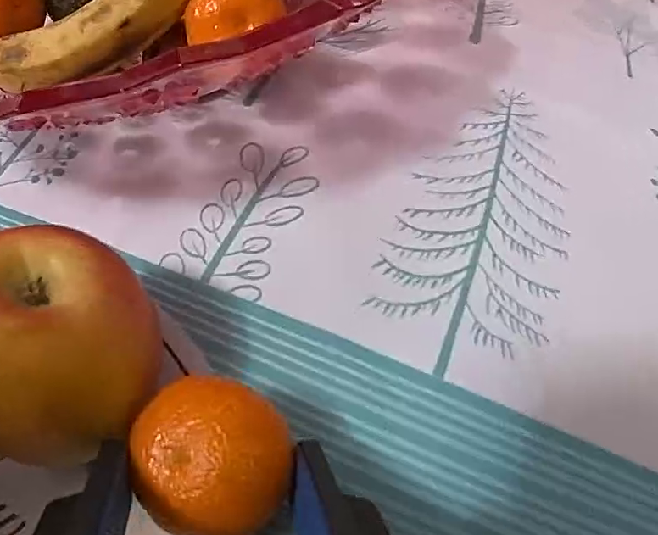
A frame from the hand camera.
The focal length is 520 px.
In this image, the depth of point column 349, row 130 is roughly 8.1 inches.
Comparing point column 191, row 62 with point column 465, row 231, the nearer to the camera is point column 191, row 62.
Given point column 302, row 197 and point column 586, row 438, the farther one from the lens is point column 302, row 197.
Along the camera's viewing axis, point column 211, row 448 is 4.0 inches out.
The photo places point column 195, row 437 at a depth of 4.0 inches.
The Euclidean distance from point column 586, row 438 to point column 302, row 197 measures 4.9 inches.
